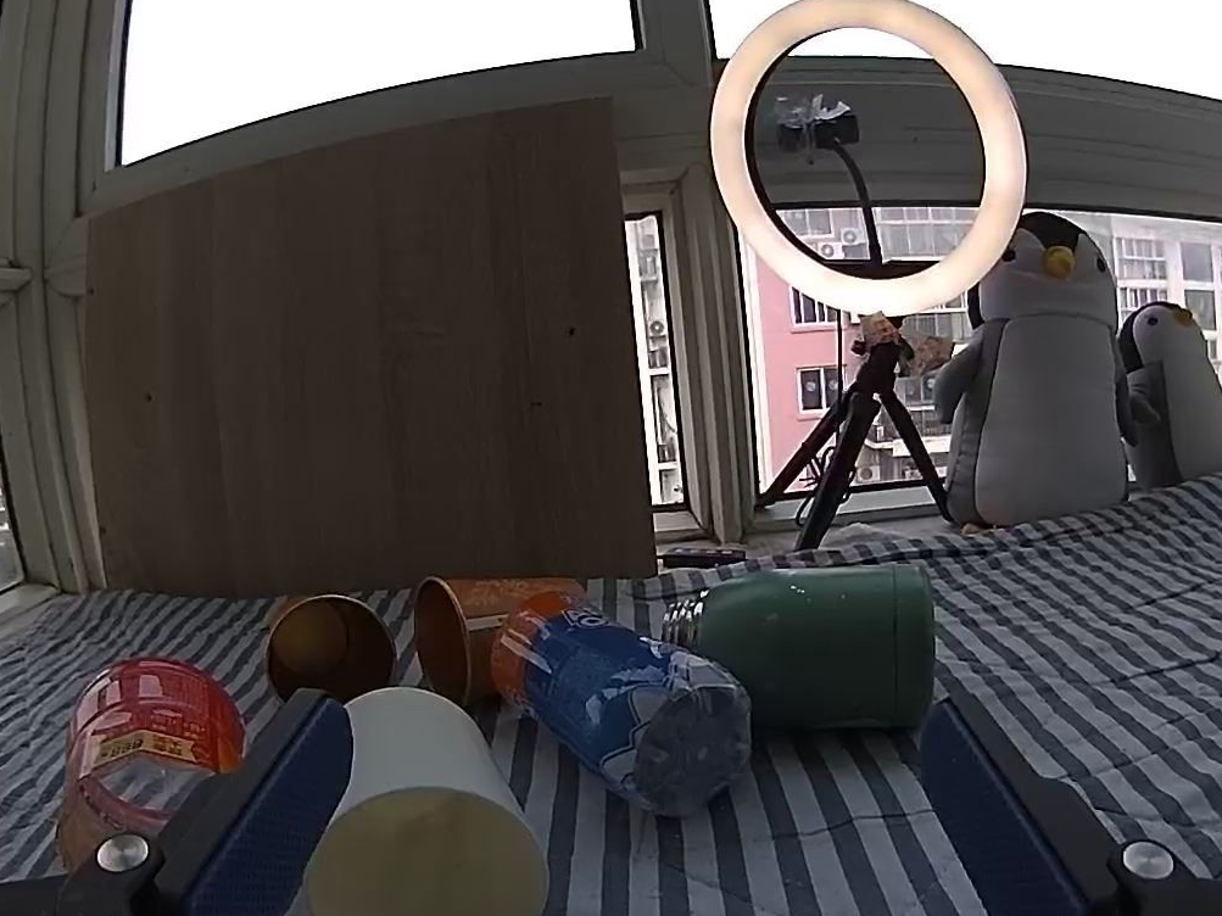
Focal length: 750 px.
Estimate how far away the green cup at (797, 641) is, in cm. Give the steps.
Physical size ~ 7.3 cm
Edge pixels: (797, 569), (799, 728)
Size in the image = sqrt((799 - 797)**2 + (728 - 569)**2) = 159 px
Depth = focal length * physical size / size in the image = 750 * 7.3 / 159 = 34.4 cm
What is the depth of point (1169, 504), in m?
0.540
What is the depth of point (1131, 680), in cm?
31.9
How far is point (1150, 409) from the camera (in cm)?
61.1
